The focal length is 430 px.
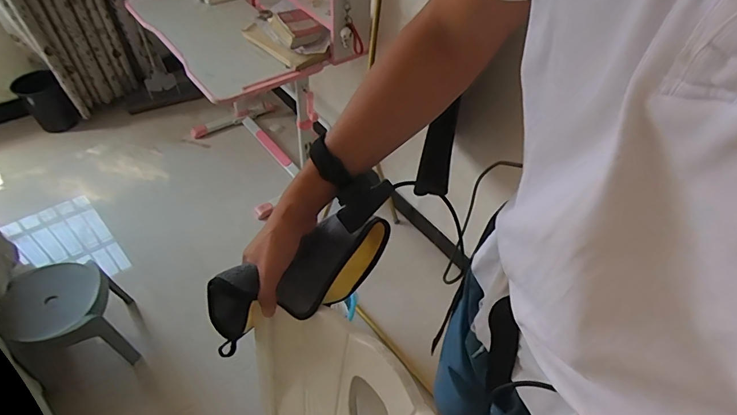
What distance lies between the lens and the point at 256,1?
1712 millimetres

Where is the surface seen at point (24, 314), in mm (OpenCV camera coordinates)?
(-894, 279, 1146)

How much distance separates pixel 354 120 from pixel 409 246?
150.6 centimetres

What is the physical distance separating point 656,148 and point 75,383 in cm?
153.7

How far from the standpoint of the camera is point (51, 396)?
119.6 centimetres

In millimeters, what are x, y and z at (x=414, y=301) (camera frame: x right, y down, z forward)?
(207, 420, 1907)

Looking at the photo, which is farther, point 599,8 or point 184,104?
point 184,104

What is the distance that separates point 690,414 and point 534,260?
143 millimetres

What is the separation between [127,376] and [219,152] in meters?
1.198

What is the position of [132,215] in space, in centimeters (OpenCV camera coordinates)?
(-109.1, 3.9, 203.0)

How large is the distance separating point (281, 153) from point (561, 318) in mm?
2056

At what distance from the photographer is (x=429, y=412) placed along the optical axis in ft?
1.398

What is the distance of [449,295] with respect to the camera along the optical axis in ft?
6.286

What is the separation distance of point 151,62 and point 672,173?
8.686ft

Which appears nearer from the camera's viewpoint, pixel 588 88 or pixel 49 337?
pixel 588 88

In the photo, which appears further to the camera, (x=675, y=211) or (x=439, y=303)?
(x=439, y=303)

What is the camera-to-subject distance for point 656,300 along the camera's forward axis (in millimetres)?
240

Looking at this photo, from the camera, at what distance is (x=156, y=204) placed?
208.7cm

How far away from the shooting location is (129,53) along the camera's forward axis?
219.1 centimetres

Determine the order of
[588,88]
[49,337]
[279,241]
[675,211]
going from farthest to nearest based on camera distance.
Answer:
[49,337] > [279,241] > [588,88] > [675,211]

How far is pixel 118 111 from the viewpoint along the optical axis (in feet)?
7.378

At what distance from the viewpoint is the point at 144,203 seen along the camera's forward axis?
204.3 centimetres

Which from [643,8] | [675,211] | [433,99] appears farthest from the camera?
[433,99]
